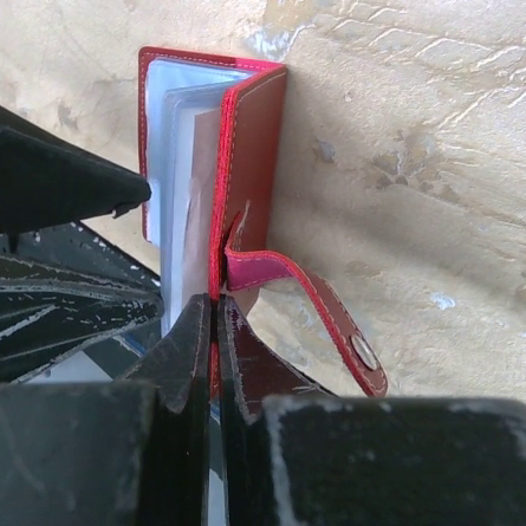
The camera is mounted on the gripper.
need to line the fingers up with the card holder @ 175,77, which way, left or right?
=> Left.
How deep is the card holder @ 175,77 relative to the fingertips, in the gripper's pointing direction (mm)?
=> 111 millimetres.
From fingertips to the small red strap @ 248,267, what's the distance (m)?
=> 0.021 metres.
